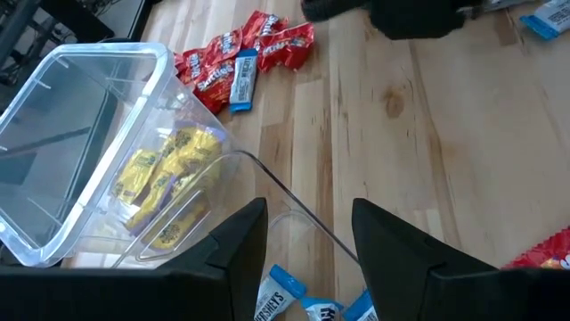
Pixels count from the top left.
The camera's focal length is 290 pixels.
Q1. Tap the yellow packet at x=129, y=184 on its left side, camera view. Does the yellow packet at x=129, y=184 end up farther or closer, relative to the blue-and-white packet at x=281, y=289?
A: closer
B: farther
A1. A

Q2. With col = 1 - int(2 * x / width), which index would the yellow packet at x=129, y=184 get, column 1 or column 0?
A: column 0
B: column 1
A2. B

Q3. Which of the yellow packet at x=129, y=184 or the blue-and-white packet at x=281, y=289 would a ball rolled straight from the camera at constant speed take longer to hit, if aimed at each in turn?
A: the yellow packet
B: the blue-and-white packet
A3. A

Q4. In a NumPy image array indexed as img[row, col] with row 0 at the top, is the row index of the red packet at x=288, y=45 larger than that of the blue-and-white packet at x=281, y=289?
A: yes
B: no
A4. B

